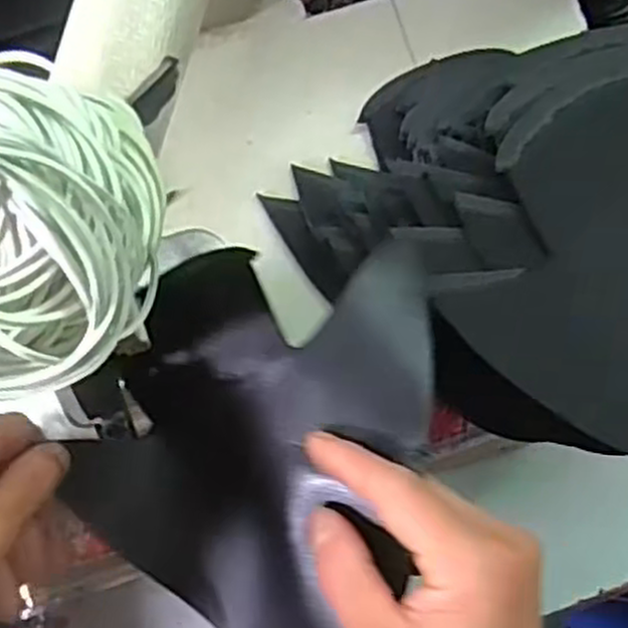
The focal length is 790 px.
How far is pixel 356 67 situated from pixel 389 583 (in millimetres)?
247

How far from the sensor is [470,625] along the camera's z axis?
0.242 meters

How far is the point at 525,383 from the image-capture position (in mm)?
328

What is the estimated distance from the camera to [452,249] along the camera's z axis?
34.2 centimetres

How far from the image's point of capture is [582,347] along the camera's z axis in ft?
1.104

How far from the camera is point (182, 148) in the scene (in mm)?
385

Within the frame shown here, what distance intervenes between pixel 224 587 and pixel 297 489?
0.058 m

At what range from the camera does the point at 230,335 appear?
0.324 m

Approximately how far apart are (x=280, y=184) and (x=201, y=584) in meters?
0.188

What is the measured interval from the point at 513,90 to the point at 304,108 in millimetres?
96

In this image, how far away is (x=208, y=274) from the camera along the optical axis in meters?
0.332

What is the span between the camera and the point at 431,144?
0.373 m

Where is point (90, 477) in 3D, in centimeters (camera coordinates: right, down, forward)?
(-10.3, 7.6, 35.4)

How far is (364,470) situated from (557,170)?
0.158m

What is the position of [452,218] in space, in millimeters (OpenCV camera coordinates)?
(57, -37, 345)

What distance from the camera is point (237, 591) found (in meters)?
0.328

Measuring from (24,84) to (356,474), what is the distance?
0.159 metres

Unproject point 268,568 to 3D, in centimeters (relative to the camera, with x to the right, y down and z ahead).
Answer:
(-1.9, 10.8, 32.3)
